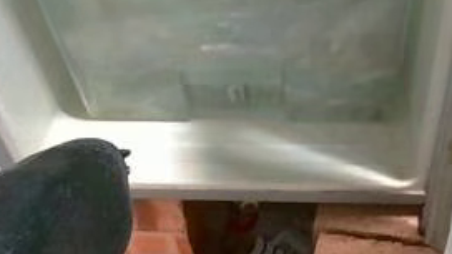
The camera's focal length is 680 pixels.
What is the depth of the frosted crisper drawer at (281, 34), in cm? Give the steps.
Real size ≈ 33.7 cm
Edges: (53, 33), (407, 36)
Size in the image = √((407 − 53)² + (36 − 33)²) = 354 px
Distance = focal length × real size / size in the image = 680 × 33.7 / 354 = 64.7 cm
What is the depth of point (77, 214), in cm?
8.1
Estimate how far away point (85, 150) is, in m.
0.092
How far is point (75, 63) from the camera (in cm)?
68.2
